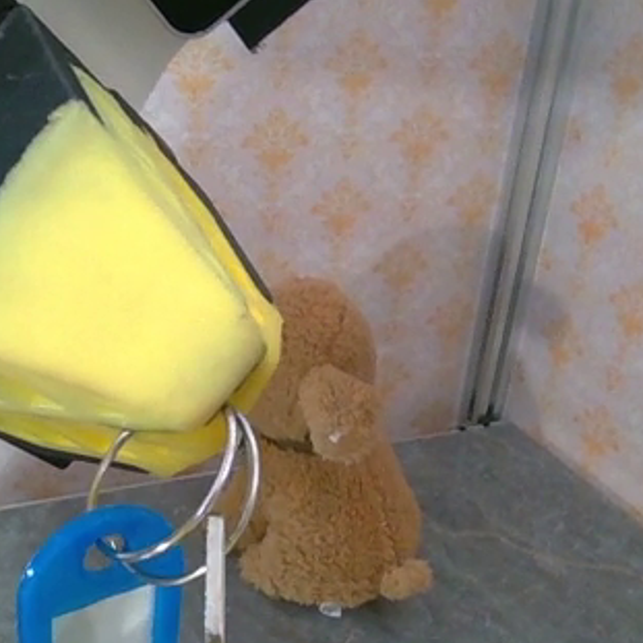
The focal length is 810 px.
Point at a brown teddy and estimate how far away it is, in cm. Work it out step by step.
Pixel: (333, 528)
Edge pixels: (284, 283), (342, 605)
Size in the image = sqrt((342 - 284)**2 + (605 - 283)**2) = 327 px
Actual size ~ 22.9 cm
Depth = focal length * actual size / size in the image = 810 * 22.9 / 327 = 56.7 cm
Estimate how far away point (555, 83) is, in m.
0.727
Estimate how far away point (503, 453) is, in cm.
79.1
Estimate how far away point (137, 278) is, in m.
0.094
